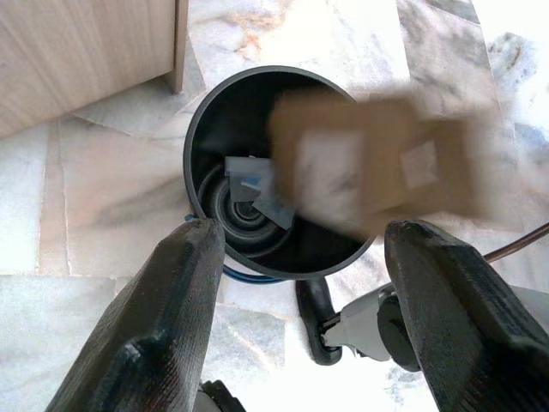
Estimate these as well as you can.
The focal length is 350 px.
The z-distance from the camera to pixel column 93, row 41 is 44.1 centimeters.
The depth of pixel column 463, row 13 is 102.8 centimeters.
In camera coordinates, pixel column 123, row 165 has a depth of 65.4 centimeters.
The distance between the lens and pixel column 29, row 108 is 49.2 centimeters.
